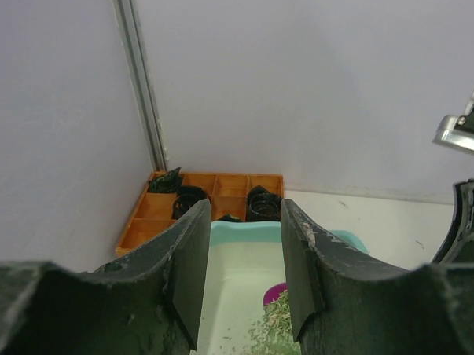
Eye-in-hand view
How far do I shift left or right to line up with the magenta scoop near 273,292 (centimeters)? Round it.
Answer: 3 cm right
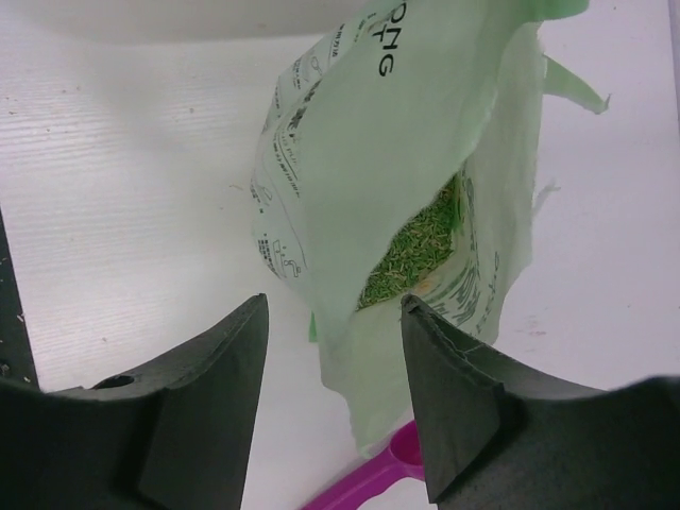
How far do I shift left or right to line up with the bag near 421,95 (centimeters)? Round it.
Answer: 3 cm right
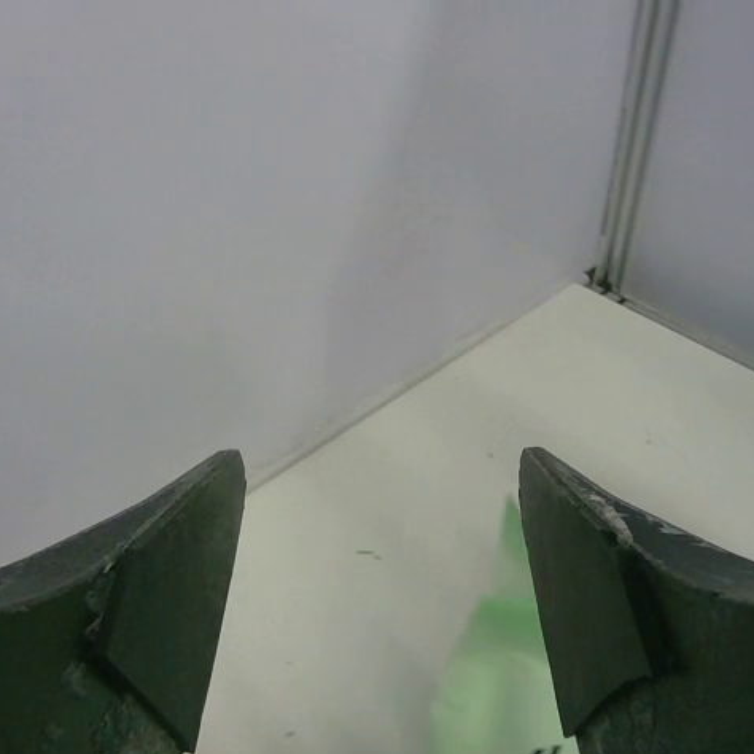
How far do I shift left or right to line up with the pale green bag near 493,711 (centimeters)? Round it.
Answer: 5 cm right
